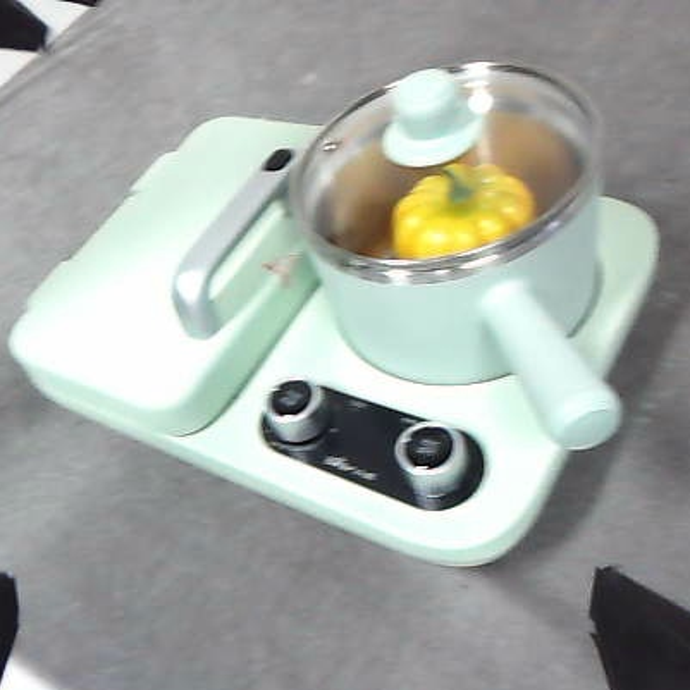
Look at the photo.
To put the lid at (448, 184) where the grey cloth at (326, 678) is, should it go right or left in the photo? Left
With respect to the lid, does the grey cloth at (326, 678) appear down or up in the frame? Down
